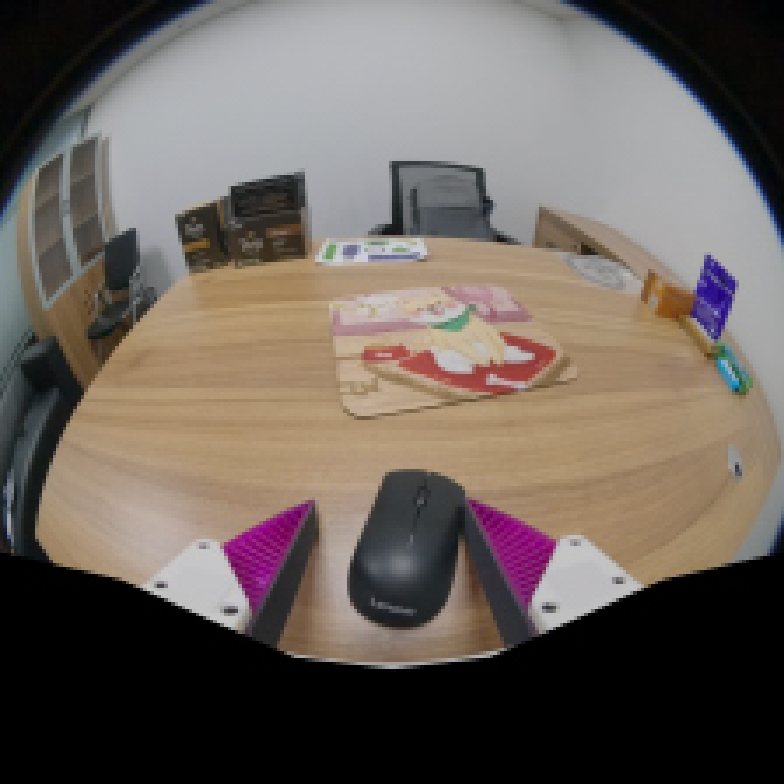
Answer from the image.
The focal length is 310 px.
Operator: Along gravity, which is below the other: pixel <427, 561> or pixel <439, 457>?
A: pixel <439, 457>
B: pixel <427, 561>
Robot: A: pixel <439, 457>
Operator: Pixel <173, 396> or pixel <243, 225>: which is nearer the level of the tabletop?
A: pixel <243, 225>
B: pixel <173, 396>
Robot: B: pixel <173, 396>
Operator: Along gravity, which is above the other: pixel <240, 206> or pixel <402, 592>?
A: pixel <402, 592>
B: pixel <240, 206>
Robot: B: pixel <240, 206>
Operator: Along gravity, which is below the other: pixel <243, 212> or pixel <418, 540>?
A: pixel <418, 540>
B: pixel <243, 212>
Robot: A: pixel <418, 540>
